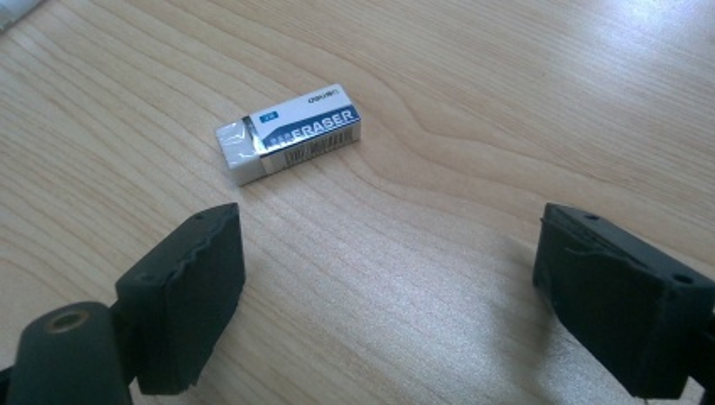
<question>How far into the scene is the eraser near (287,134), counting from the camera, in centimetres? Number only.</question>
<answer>11.5</answer>
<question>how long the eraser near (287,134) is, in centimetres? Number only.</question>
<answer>4.4</answer>
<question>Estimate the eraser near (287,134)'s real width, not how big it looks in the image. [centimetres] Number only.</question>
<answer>1.9</answer>
